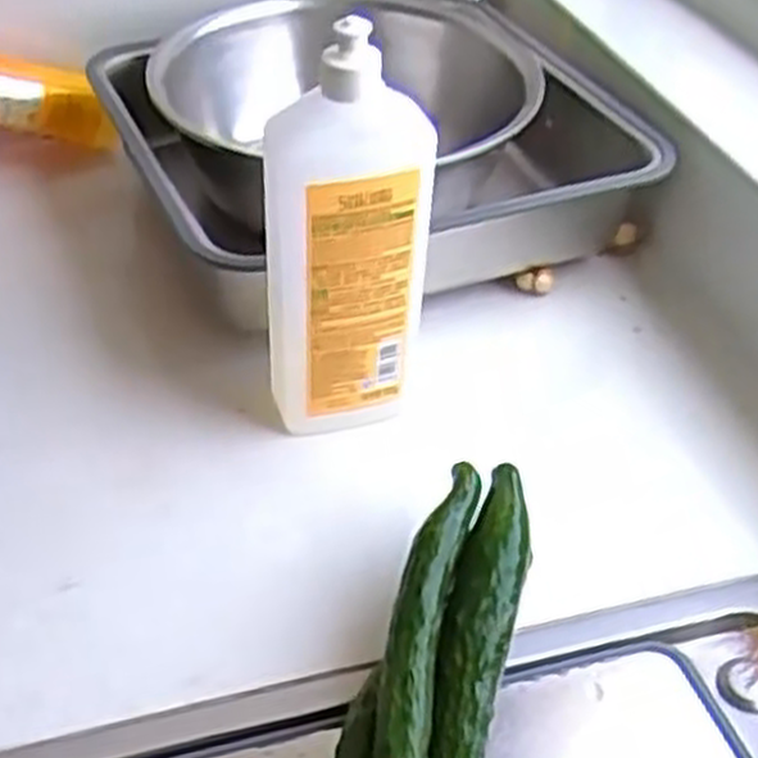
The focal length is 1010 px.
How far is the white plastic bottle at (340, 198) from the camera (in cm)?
58.8
